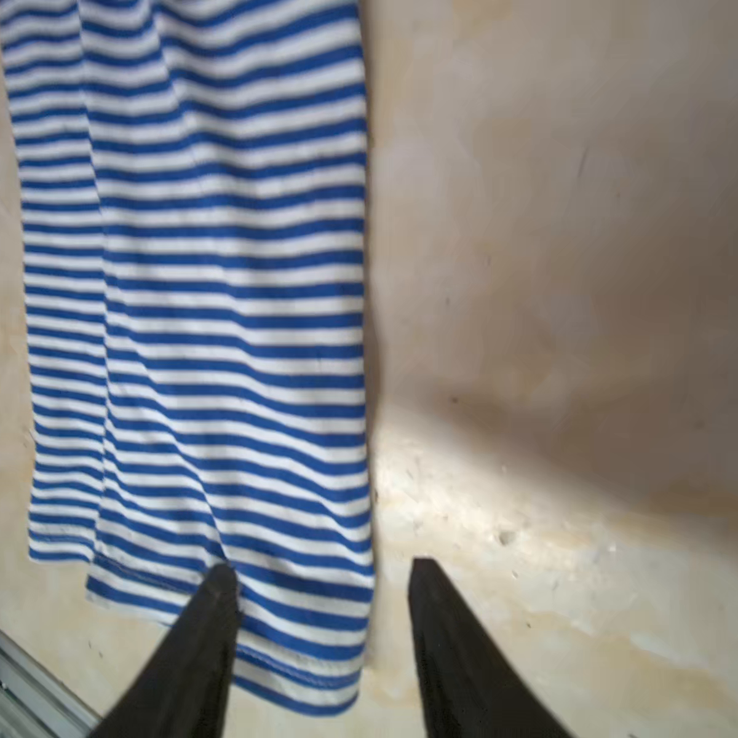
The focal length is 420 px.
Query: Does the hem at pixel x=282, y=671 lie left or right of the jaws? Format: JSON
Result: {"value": "left"}
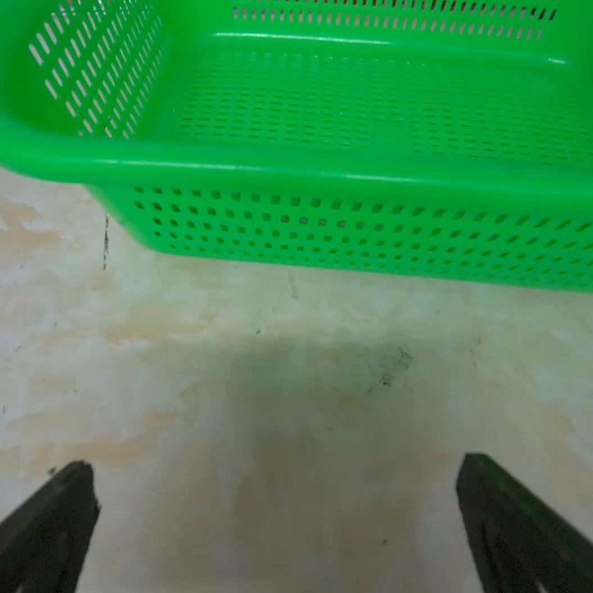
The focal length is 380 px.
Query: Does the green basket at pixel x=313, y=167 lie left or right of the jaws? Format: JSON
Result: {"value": "right"}
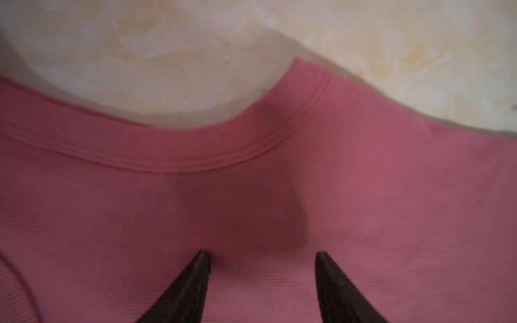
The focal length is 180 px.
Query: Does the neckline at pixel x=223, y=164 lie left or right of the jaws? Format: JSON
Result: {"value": "left"}
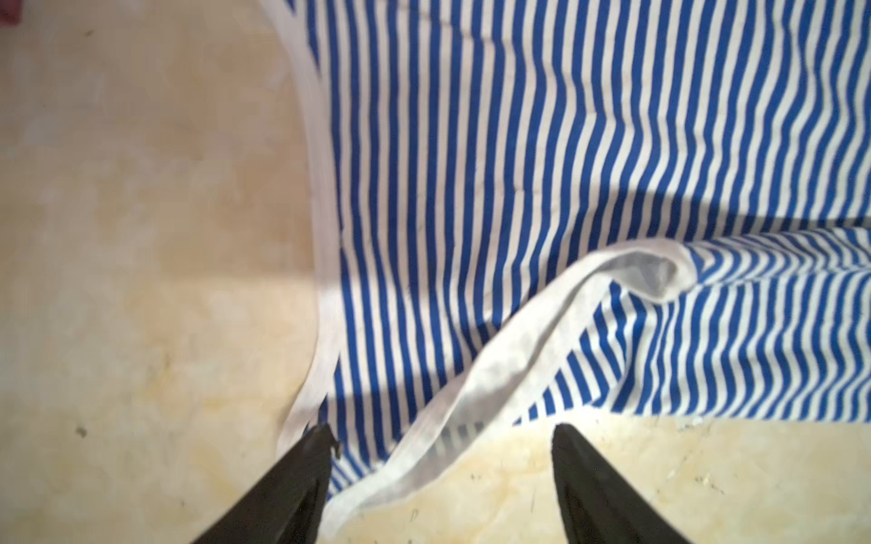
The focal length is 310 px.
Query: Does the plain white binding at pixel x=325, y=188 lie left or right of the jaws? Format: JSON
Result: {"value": "left"}
